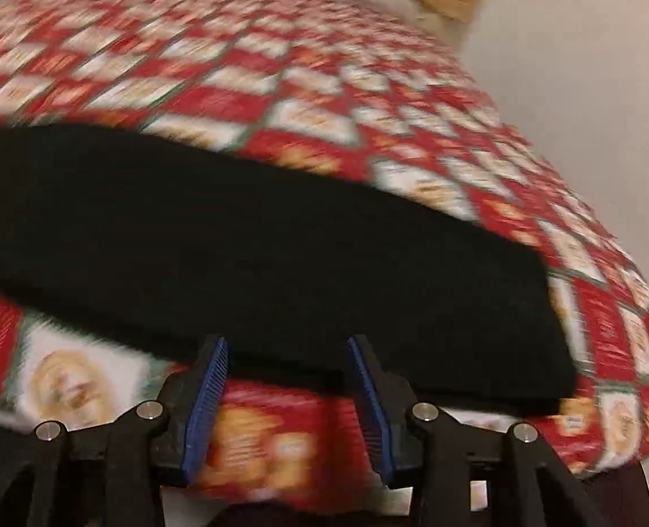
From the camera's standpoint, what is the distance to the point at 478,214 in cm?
27.2

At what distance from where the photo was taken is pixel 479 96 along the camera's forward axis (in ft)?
2.75

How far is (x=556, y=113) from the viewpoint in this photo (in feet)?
4.58

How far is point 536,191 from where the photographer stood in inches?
16.92

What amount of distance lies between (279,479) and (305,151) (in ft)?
0.74

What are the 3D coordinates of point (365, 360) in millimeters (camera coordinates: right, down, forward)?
(13, 30, 104)

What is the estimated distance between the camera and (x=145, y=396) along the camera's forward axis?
137 millimetres

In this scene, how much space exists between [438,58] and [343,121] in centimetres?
85.6

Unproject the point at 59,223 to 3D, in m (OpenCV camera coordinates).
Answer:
(-0.157, -0.023, 0.165)

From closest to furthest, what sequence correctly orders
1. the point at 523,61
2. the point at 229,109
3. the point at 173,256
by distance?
1. the point at 173,256
2. the point at 229,109
3. the point at 523,61

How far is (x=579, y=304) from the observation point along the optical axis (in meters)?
0.24

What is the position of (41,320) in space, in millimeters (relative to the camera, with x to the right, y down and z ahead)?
(-151, 33, 142)

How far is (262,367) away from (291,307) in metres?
0.03

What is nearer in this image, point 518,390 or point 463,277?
point 518,390

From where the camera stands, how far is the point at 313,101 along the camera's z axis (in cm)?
37.7

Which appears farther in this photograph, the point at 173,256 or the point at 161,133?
the point at 161,133

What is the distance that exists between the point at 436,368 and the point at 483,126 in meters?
0.61

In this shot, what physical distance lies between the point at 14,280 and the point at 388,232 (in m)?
0.22

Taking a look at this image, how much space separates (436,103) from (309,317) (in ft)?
1.93

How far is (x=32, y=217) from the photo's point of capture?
16.2cm

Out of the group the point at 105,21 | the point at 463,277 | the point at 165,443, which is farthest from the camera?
the point at 105,21

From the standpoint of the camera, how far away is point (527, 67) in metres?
1.59

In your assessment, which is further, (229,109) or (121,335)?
(229,109)
